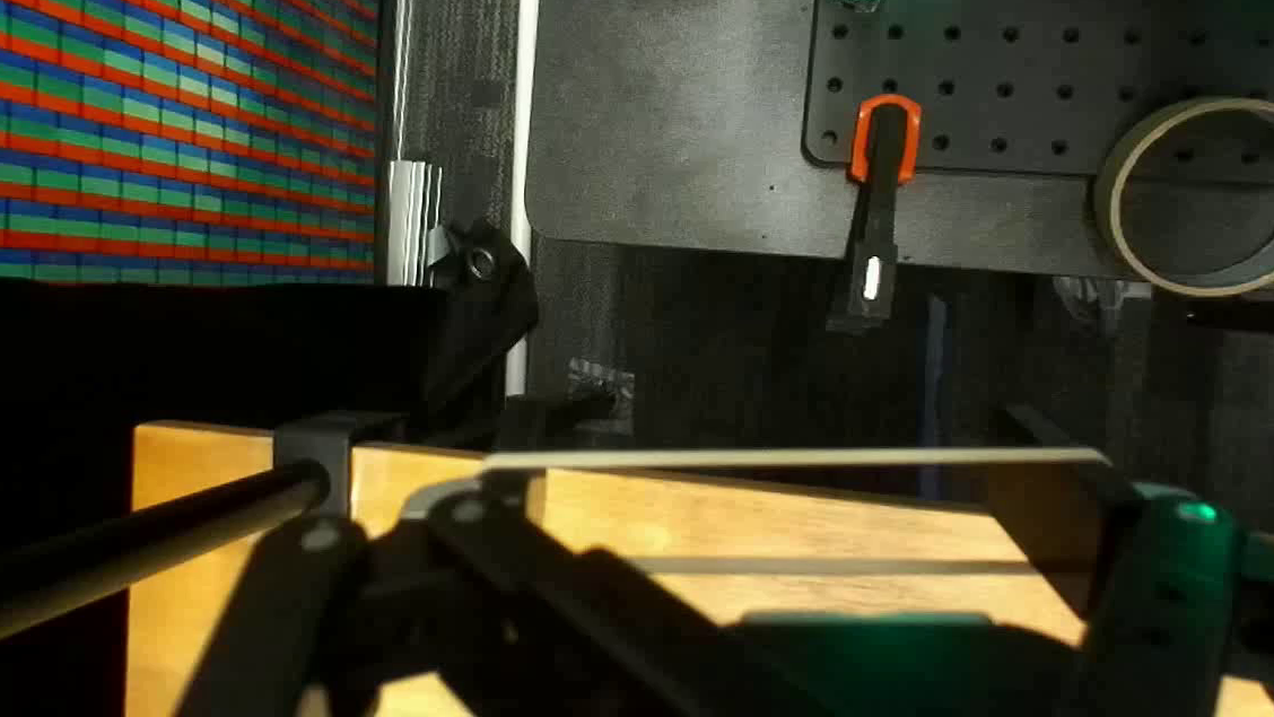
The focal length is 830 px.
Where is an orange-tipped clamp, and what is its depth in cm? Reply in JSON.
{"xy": [883, 158], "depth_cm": 47.8}
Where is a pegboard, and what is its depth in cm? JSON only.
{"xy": [1061, 52], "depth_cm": 45.8}
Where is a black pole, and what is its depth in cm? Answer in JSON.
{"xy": [169, 536], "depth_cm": 42.9}
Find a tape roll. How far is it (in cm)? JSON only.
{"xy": [1117, 199], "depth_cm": 44.1}
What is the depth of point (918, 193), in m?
0.492
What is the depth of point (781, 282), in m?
1.569
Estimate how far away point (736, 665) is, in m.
0.078
